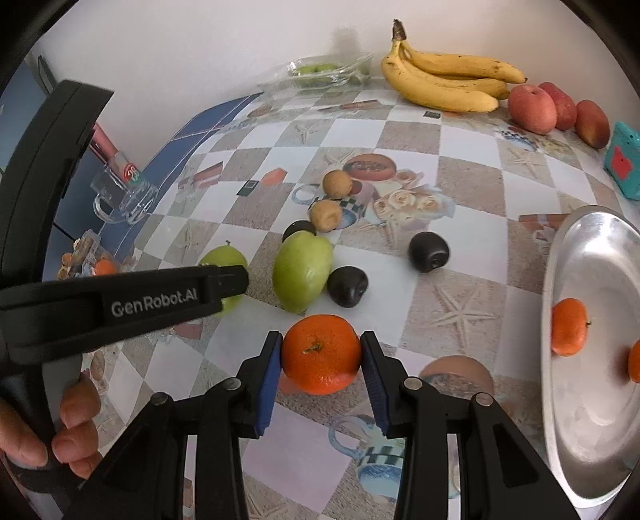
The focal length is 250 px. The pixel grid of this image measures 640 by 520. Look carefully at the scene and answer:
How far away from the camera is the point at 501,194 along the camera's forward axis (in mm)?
162

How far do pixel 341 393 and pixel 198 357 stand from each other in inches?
4.67

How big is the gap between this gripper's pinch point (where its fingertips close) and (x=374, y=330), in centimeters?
4.0

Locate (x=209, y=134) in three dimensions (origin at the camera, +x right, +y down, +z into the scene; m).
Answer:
(-0.220, -0.282, 0.399)

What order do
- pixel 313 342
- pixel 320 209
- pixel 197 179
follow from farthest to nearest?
pixel 197 179 → pixel 320 209 → pixel 313 342

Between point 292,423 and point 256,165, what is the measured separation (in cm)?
27.4

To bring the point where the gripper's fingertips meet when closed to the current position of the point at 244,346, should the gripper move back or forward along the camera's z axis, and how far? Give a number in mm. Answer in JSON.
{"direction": "forward", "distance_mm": 40}

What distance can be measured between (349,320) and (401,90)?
0.303 m

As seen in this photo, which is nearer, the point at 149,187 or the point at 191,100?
the point at 149,187

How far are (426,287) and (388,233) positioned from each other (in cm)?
5.1

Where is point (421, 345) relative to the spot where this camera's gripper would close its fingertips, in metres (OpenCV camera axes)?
(0.061, 0.007, 0.007)

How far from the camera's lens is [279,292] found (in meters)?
0.153

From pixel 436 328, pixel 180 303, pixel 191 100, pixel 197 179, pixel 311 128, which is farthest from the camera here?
pixel 191 100

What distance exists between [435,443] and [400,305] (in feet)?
0.354

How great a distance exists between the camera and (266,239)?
0.212 meters

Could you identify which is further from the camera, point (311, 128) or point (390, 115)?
point (311, 128)

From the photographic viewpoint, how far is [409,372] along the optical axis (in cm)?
13.1

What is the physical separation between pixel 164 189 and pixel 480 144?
463mm

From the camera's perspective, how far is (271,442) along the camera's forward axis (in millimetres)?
131

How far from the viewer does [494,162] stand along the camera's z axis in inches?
6.98

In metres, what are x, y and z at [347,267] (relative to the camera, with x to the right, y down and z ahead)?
(0.018, -0.005, 0.156)

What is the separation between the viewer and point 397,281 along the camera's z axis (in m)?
0.160

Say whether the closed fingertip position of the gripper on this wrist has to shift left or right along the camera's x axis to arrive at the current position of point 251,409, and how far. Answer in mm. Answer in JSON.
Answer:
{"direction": "left", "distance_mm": 23}

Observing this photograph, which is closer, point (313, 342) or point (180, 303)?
point (180, 303)

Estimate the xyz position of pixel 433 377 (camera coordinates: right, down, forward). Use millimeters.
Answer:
(68, 61, 125)

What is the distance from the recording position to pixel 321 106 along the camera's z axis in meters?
0.313

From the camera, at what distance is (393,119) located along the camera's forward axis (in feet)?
0.798
